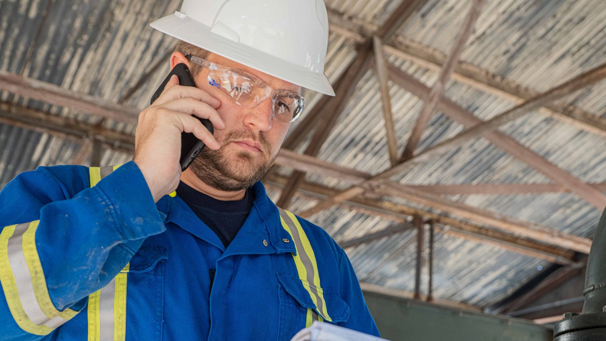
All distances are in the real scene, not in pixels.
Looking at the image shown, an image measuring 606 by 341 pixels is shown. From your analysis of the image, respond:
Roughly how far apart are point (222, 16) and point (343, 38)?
503 centimetres

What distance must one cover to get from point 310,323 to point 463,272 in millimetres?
10880

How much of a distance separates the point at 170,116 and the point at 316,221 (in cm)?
842

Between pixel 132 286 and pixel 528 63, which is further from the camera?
pixel 528 63

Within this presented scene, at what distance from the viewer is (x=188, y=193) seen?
78.3 inches

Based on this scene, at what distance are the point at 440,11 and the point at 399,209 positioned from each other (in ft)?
12.5

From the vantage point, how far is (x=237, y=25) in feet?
6.62

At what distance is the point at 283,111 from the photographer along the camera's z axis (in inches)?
79.4

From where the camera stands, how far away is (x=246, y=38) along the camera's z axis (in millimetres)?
2015

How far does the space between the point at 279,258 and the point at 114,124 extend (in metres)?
6.02

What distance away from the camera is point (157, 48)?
652 cm

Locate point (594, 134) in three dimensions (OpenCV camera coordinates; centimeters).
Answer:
(393, -48, 913)

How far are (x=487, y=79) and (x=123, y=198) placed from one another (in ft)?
22.9

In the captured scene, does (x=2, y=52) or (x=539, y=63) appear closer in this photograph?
(x=2, y=52)

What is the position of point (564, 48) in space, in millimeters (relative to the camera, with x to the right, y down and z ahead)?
(2965, -1384, 7686)

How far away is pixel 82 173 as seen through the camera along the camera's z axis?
5.76 feet

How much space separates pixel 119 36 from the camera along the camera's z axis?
641cm

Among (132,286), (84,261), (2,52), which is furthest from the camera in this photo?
(2,52)

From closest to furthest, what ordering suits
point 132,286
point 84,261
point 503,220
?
point 84,261 < point 132,286 < point 503,220

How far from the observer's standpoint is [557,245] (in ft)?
38.8

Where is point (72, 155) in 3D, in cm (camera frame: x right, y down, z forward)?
(-267, -17, 770)

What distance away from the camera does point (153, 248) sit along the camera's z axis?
65.9 inches

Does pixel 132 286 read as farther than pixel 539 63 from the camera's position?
No
